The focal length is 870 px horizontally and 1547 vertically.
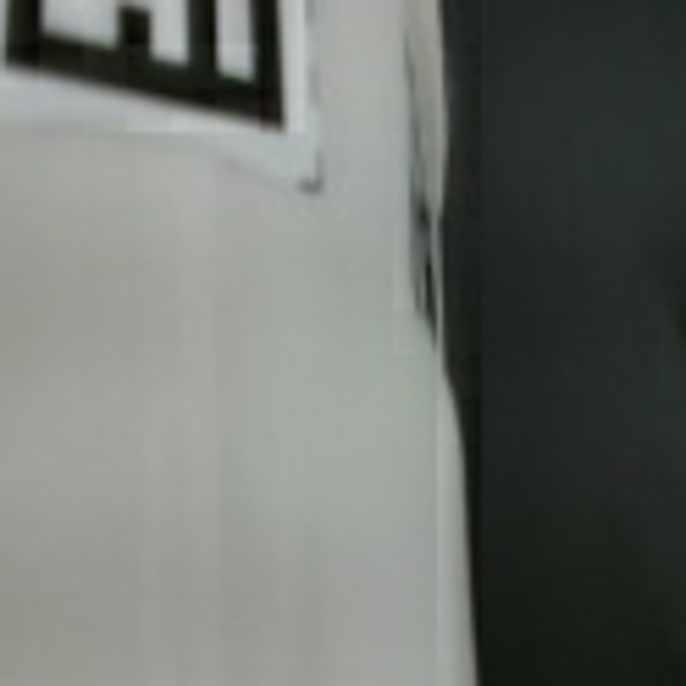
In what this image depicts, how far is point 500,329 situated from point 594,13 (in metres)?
0.08

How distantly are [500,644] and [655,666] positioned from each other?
52 millimetres

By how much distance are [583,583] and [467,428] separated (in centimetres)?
4.7

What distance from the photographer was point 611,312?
0.29 metres

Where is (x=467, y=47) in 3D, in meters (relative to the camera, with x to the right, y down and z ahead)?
(0.043, -0.058, 0.302)

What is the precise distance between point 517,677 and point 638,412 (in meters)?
0.07

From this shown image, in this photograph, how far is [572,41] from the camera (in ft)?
1.01

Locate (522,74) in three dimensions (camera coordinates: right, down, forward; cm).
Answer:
(6.3, -5.3, 30.4)

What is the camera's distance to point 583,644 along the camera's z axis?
0.28 meters

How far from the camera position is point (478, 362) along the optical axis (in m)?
0.29

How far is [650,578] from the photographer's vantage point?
0.28m

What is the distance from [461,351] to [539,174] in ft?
0.15

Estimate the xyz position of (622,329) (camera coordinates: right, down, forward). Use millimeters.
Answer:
(95, -3, 292)

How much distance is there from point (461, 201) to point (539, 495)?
0.06 m

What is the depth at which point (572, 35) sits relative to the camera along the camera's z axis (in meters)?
0.31

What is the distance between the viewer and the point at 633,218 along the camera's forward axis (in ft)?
0.98

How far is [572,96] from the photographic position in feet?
1.00

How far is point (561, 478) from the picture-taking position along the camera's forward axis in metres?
0.28
